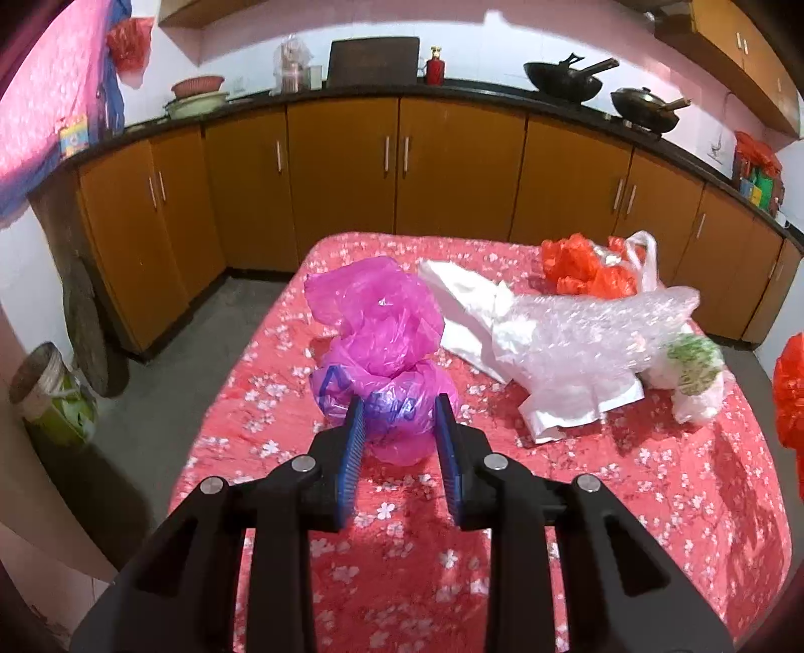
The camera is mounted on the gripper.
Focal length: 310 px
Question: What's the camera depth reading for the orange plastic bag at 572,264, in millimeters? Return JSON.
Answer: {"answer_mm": 276}

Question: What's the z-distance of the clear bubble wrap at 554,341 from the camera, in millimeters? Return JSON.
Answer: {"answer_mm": 150}

